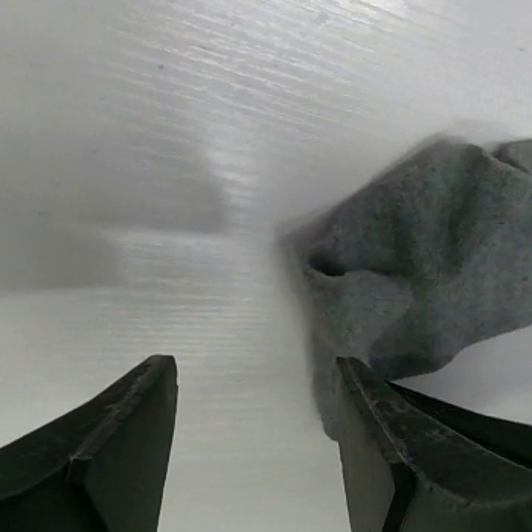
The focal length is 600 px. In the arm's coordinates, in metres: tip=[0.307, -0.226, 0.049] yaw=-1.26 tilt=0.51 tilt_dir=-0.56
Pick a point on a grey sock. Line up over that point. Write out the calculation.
Grey sock: at (471, 244)
Where the gripper would land: (207, 294)
Gap right in the picture ≈ 0.088 m
Gap up in the picture ≈ 0.004 m
Picture right, in the arm's axes = (cos(yaw), sin(yaw)) = (cos(-1.26), sin(-1.26)) = (0.306, -0.952)
Picture up, in the arm's axes = (-sin(yaw), cos(yaw)) = (0.952, 0.306)
Move = gap right × picture right + gap up × picture up = 0.088 × (0.306, -0.952) + 0.004 × (0.952, 0.306) = (0.031, -0.083) m
Target = tip + move = (0.307, -0.226) + (0.031, -0.083) = (0.338, -0.309) m
Distance to move = √(0.031² + (-0.083)²) = 0.089 m
Lined up before the move (within 0.02 m)? 0.089 ≥ 0.02, so no
